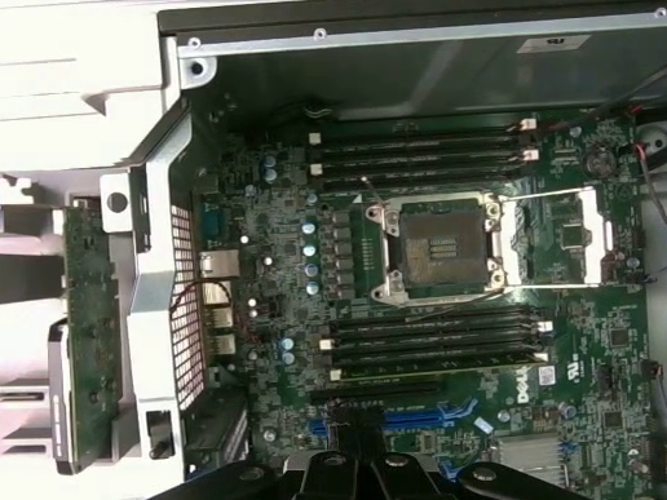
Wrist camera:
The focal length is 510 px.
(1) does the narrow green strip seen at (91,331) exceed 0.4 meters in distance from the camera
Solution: No.
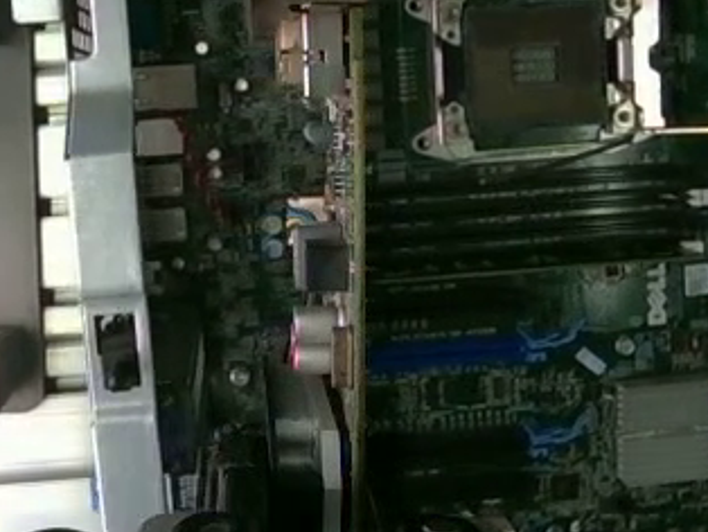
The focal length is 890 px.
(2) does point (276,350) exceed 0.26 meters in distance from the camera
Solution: Yes.
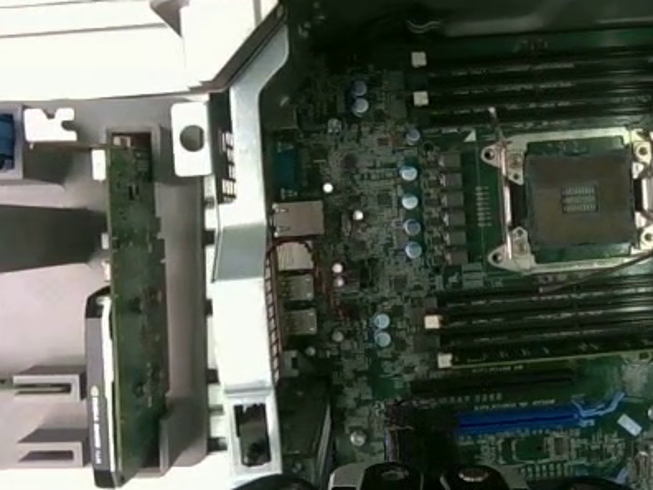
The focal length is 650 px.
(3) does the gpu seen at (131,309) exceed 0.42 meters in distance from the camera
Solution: No.
